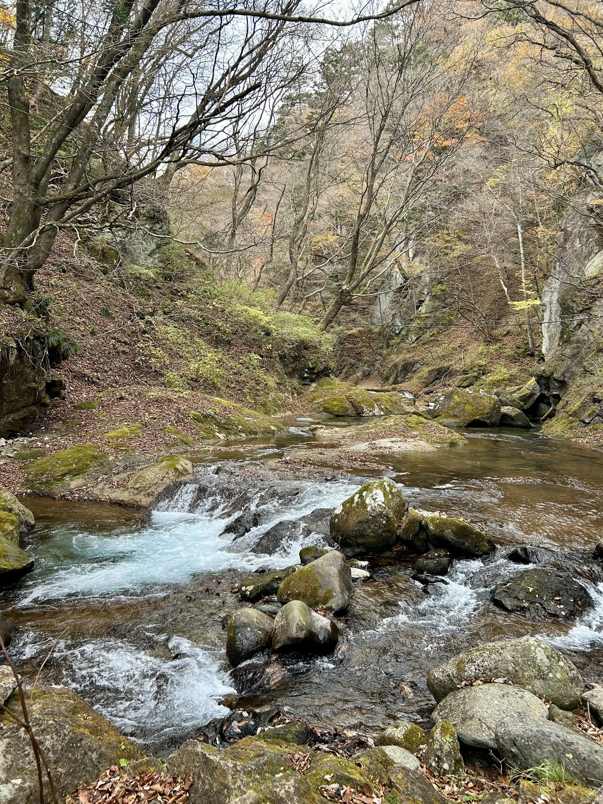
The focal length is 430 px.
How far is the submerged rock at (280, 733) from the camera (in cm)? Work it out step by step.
Edges: (259, 733), (307, 740)
Real size ≈ 36.3 cm
Size in pixels = √((307 − 259)² + (740 − 733)²) = 49 px
Distance = focal length × real size ÷ size in pixels = 430 × 36.3 ÷ 49 = 318.6 cm
